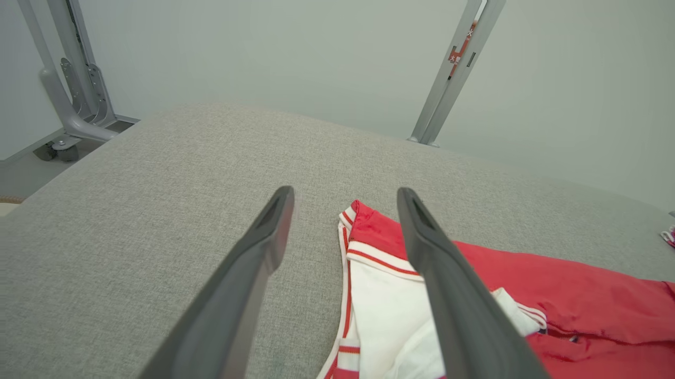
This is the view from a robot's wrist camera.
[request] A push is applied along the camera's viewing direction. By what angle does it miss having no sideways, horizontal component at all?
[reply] About 48 degrees
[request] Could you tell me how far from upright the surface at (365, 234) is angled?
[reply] About 85 degrees
